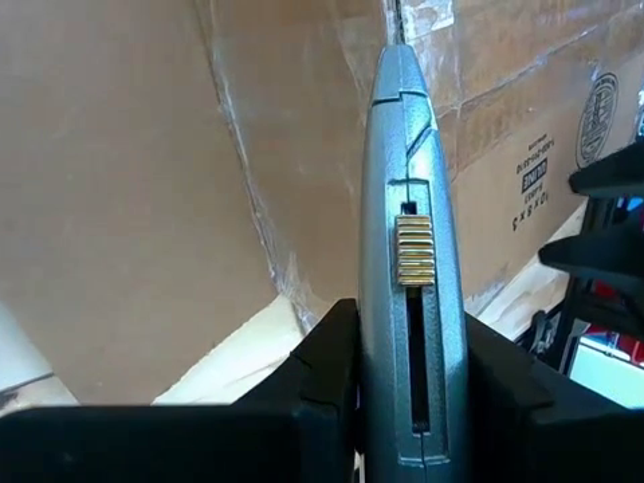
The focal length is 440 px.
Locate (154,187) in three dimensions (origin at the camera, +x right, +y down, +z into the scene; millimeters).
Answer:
(-66, -22, 177)

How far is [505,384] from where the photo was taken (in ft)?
0.204

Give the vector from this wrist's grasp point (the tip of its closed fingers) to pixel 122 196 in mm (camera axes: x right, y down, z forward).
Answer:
(-93, -37, 62)

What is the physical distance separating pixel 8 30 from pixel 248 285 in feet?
0.446

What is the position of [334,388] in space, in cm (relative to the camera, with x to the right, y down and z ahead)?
(0.2, 2.1, 6.3)

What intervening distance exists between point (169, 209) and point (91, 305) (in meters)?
0.048

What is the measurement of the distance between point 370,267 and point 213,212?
0.135 metres

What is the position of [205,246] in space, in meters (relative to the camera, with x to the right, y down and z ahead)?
(-0.053, 0.002, 0.201)

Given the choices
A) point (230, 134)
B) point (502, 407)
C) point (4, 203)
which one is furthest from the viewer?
point (230, 134)

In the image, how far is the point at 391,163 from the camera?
8.2cm

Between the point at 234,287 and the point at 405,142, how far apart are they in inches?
6.07

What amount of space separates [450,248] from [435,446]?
33mm

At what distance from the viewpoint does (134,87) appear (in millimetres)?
161

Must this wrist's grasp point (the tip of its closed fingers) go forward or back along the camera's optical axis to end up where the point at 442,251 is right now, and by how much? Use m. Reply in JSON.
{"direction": "back", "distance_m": 0.031}

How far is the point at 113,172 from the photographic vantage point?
165 mm

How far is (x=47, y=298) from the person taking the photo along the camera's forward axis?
0.163 metres

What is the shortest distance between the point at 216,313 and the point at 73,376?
0.064 m

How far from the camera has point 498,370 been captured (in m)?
0.066

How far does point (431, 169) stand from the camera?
82mm

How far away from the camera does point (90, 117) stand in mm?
155

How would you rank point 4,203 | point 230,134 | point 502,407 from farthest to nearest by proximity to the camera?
point 230,134 → point 4,203 → point 502,407

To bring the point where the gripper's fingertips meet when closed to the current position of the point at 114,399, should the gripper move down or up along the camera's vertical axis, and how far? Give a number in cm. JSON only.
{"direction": "down", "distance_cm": 4.9}

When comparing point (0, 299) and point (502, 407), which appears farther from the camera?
point (0, 299)

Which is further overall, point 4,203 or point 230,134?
point 230,134

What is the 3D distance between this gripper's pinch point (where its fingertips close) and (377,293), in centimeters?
3.5

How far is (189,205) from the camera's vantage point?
0.189 metres

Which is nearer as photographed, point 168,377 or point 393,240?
point 393,240
